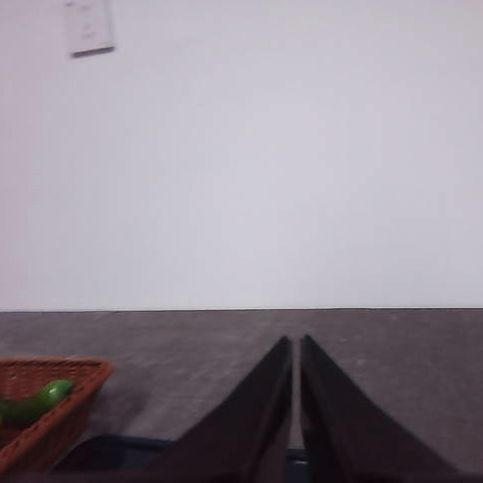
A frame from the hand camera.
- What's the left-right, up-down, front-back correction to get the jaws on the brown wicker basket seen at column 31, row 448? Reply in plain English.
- 21.2 cm to the left, 21.8 cm down and 17.8 cm forward, gripper frame.
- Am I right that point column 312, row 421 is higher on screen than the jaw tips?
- No.
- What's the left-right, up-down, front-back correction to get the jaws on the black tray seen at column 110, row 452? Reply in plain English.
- 17.2 cm to the left, 26.7 cm down and 22.1 cm forward, gripper frame.
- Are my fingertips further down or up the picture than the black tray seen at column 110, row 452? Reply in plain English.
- In the picture, the fingertips appear further up.
